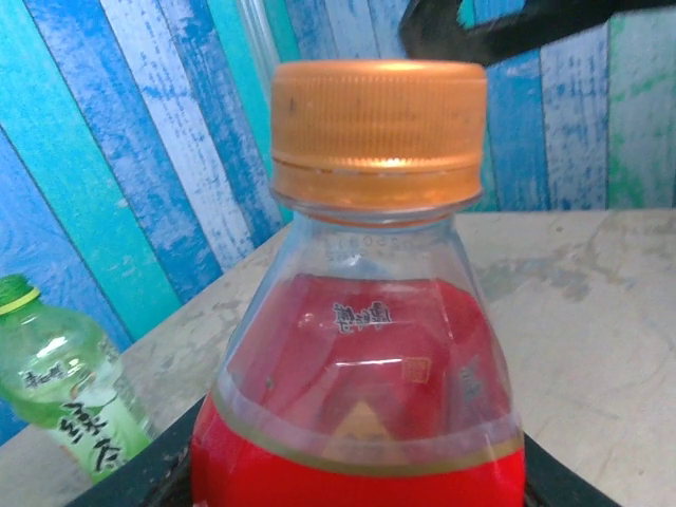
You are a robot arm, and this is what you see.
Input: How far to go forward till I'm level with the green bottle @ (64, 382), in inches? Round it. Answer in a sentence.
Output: Depth-wise, along the approach, the green bottle @ (64, 382) lies in front of the fingers by 5 inches.
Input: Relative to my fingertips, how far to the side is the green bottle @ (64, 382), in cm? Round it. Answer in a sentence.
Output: Lining my fingers up with the green bottle @ (64, 382) takes a sideways move of 17 centimetres to the left.
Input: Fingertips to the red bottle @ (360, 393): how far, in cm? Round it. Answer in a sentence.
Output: The distance from the fingertips to the red bottle @ (360, 393) is 4 centimetres.
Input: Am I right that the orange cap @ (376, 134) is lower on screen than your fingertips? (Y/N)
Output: N.
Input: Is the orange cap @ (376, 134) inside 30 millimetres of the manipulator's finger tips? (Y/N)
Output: N.
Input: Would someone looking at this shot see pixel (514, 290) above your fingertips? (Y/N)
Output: Y.
